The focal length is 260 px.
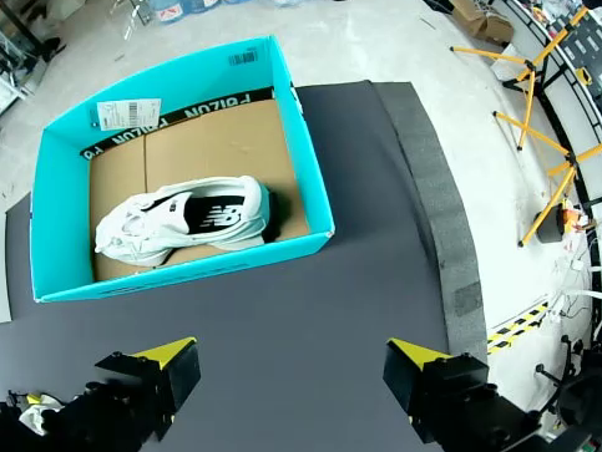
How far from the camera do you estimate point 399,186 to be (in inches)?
16.18

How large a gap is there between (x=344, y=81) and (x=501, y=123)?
1190mm

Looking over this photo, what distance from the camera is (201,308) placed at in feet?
1.185

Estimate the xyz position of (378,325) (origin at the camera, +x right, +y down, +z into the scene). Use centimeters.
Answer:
(11.9, 14.9, 36.5)

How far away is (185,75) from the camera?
30.9cm

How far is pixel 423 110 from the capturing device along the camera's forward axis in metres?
0.449

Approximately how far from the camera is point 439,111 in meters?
1.372

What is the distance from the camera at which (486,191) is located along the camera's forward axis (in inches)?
50.06

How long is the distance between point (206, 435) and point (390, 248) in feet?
1.448

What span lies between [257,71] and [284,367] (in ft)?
1.475

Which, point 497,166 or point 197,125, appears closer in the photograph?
point 197,125

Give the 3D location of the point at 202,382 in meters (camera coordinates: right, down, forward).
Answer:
(-0.154, 0.244, 0.336)

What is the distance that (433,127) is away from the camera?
1.449 feet

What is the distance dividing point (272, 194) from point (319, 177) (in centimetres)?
15.9

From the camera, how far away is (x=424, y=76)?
1434 millimetres

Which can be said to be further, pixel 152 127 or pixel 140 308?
pixel 152 127

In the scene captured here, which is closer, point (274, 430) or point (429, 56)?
point (274, 430)

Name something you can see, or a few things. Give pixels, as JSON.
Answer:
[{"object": "teal shoebox", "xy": [62, 230]}]
